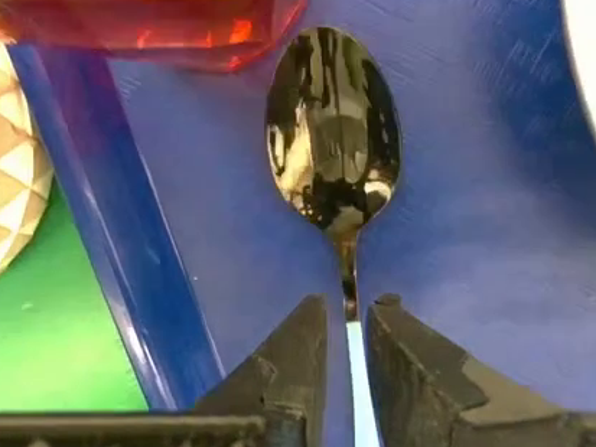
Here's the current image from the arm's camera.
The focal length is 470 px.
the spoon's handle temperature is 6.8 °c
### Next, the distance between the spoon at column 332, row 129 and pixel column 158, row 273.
About 8.5 cm

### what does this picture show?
a robot gripper's dark fingers are positioned around the handle of a metal spoon on a blue tray.

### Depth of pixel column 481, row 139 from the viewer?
About 15.9 cm

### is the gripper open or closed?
partly open, around the handle

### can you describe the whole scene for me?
a shiny metal spoon with a pale handle lies on a blue tray, with the dark gripper fingers around its handle. a see-through red object sits at the top left, and part of something white and round shows at the right edge. on the left, past the tray's rim, there's a bright green surface and a round tan item with a triangle pattern.

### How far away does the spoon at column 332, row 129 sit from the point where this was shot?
About 14.2 cm

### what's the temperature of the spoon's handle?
6.8 °c

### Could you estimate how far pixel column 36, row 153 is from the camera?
About 16.5 cm

